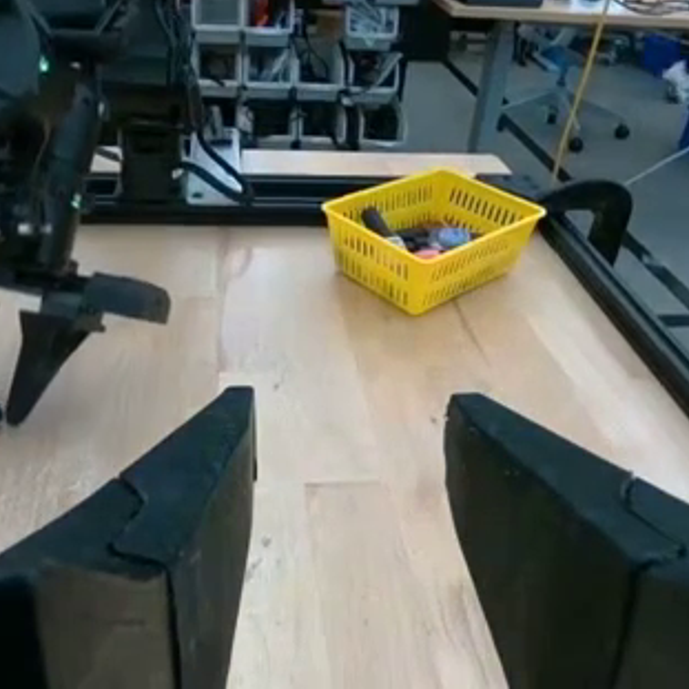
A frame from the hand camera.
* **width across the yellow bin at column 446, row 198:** 0.172 metres
